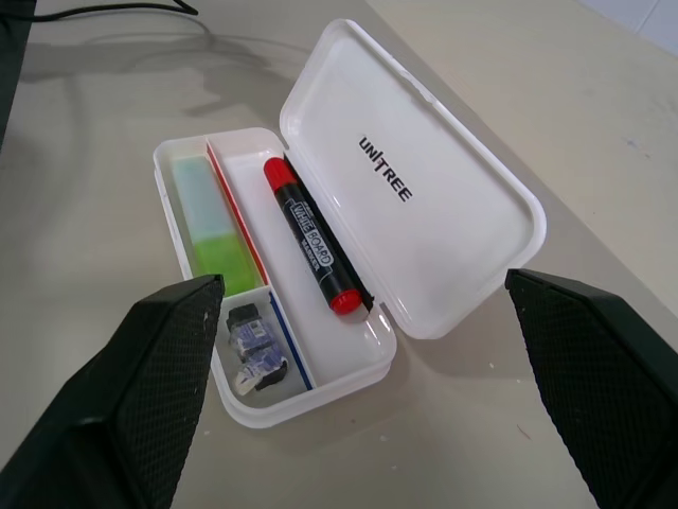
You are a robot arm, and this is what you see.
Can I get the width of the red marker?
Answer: 1.6 cm.
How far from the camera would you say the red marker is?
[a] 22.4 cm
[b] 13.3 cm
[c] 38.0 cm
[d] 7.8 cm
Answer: a
